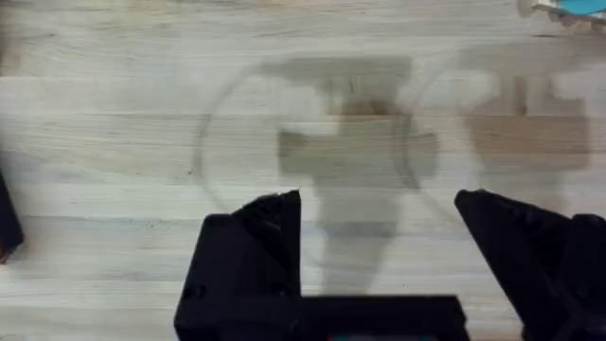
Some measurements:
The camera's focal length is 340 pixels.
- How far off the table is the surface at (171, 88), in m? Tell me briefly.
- It's 0.000 m up.
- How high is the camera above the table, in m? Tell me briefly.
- The camera is at 0.434 m.
